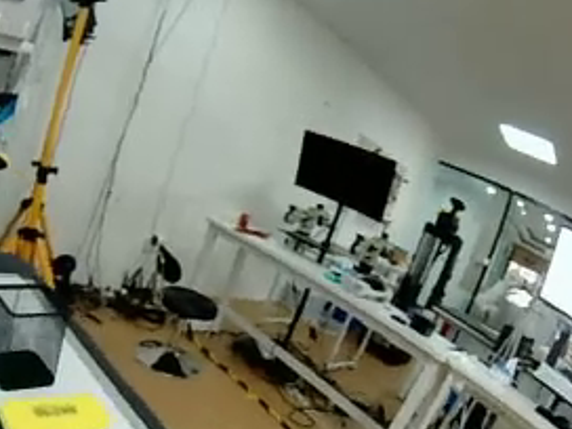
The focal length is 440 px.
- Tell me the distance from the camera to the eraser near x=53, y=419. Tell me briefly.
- 0.34 m.
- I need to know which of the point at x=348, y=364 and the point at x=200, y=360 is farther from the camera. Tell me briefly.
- It's the point at x=348, y=364.
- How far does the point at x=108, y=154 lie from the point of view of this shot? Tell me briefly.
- Somewhere near 2.56 m.
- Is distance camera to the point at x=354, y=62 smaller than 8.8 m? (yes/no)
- Yes.
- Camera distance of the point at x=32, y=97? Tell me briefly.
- Approximately 2.07 m.
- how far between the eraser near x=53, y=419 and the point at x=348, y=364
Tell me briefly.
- That's roughly 3.19 m.
